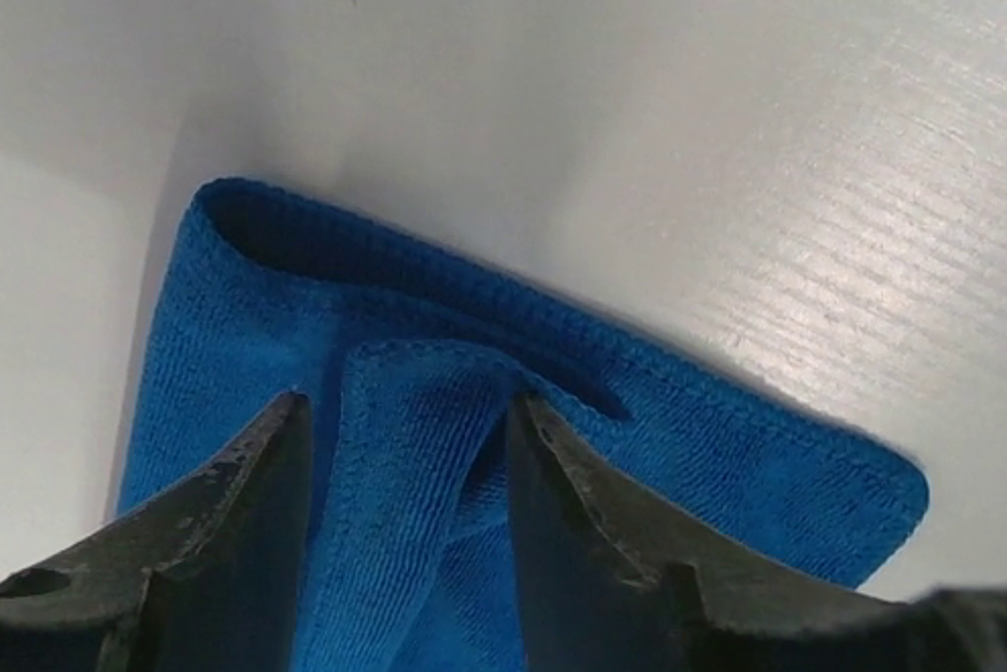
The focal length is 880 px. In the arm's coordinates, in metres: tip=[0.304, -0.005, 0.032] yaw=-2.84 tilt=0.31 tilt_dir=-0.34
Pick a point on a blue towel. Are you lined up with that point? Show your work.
Blue towel: at (362, 277)
Going straight down, the gripper lands at: (424, 359)
Error right in the image ≈ -0.013 m
Error up in the image ≈ 0.010 m
Image right, in the arm's axes = (cos(yaw), sin(yaw)) = (cos(-2.84), sin(-2.84)) = (-0.955, -0.297)
Image up, in the arm's axes = (-sin(yaw), cos(yaw)) = (0.297, -0.955)
Move = error right × image right + error up × image up = -0.013 × (-0.955, -0.297) + 0.010 × (0.297, -0.955) = (0.015, -0.006) m
New position = tip + move = (0.304, -0.005) + (0.015, -0.006) = (0.319, -0.011) m
Distance to move = √(0.015² + (-0.006)²) = 0.016 m
Lined up (within 0.02 m)? 0.016 < 0.02, so yes
